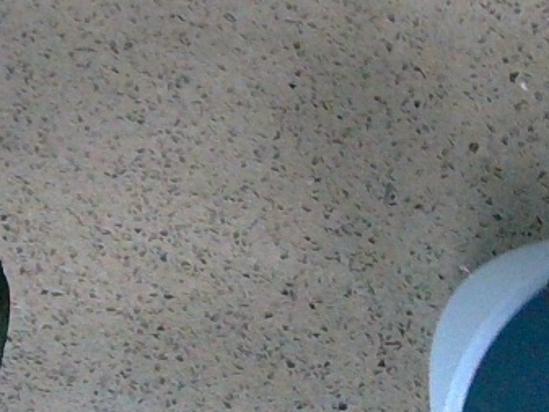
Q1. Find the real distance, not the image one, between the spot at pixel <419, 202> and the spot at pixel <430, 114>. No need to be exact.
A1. 0.03 m

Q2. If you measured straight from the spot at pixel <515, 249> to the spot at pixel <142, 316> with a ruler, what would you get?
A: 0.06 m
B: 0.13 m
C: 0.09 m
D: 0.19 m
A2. B

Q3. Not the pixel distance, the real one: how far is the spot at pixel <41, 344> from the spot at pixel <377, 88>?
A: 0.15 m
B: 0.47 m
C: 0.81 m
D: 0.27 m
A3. A

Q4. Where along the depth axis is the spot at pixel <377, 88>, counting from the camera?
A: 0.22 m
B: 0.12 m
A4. A

